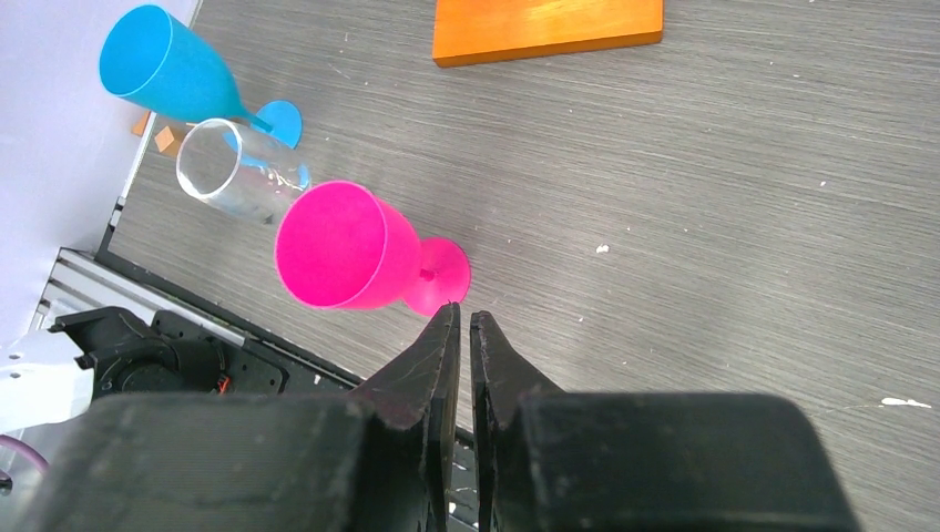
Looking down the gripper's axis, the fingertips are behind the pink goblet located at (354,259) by 15.3 cm.
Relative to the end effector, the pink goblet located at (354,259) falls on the left.
